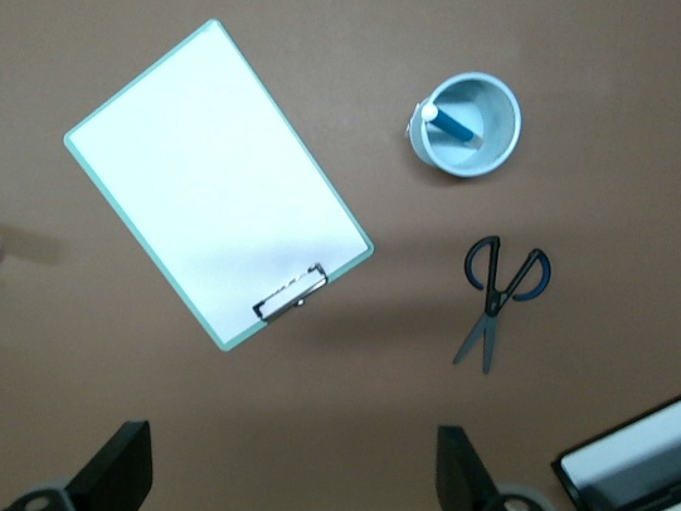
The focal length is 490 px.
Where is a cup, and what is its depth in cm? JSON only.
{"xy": [480, 106], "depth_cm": 50.9}
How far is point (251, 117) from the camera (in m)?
0.537
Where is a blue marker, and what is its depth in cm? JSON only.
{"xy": [432, 113], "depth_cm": 41.8}
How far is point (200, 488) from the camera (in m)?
0.626
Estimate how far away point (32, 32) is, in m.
0.531
